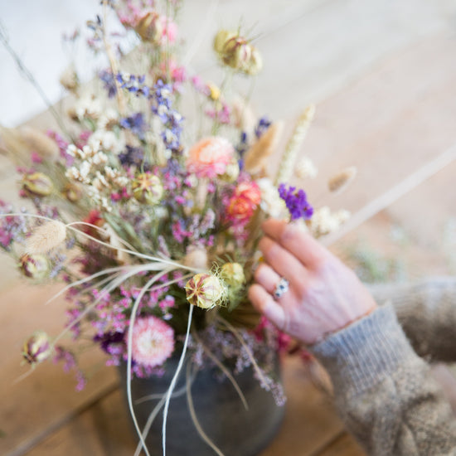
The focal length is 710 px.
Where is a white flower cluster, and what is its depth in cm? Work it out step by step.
Location: (95, 173)
Edges: (73, 144), (111, 209)
Size in pixels = √((111 - 73)² + (209 - 144)²) = 75 px
Actual size ≈ 6.8 cm
Depth = focal length · actual size / size in pixels = 710 · 6.8 / 75 = 64.4 cm
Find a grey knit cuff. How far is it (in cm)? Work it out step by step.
Location: (365, 351)
Edges: (328, 372), (401, 330)
Size in pixels = √((401 - 328)² + (372 - 330)²) = 84 px
Actual size ≈ 9.3 cm
Depth = focal length · actual size / size in pixels = 710 · 9.3 / 84 = 78.6 cm
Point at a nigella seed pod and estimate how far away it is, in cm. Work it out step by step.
Location: (205, 290)
Edges: (185, 288), (225, 293)
Size in pixels = √((225 - 185)² + (293 - 288)²) = 40 px
Actual size ≈ 3.3 cm
Depth = focal length · actual size / size in pixels = 710 · 3.3 / 40 = 58.6 cm
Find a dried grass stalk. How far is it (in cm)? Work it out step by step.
Location: (294, 145)
Edges: (278, 184), (311, 104)
Size in pixels = √((311 - 278)² + (184 - 104)²) = 87 px
Actual size ≈ 8.7 cm
Depth = focal length · actual size / size in pixels = 710 · 8.7 / 87 = 71.0 cm
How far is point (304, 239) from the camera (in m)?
0.75
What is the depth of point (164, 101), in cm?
64.4
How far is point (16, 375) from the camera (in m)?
0.95
